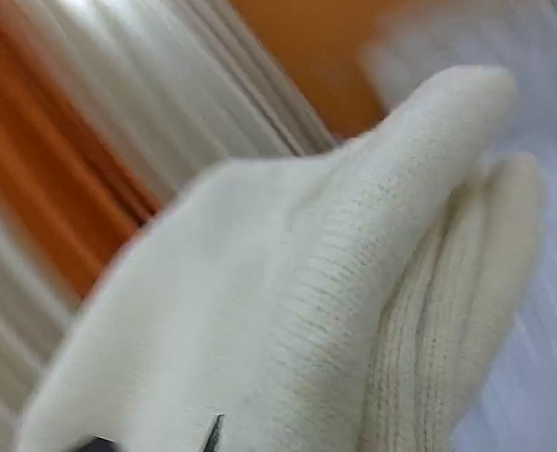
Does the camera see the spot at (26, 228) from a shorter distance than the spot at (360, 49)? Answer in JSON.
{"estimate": true}

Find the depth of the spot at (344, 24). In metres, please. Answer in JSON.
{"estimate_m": 1.88}

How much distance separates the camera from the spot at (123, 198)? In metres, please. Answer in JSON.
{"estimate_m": 1.50}

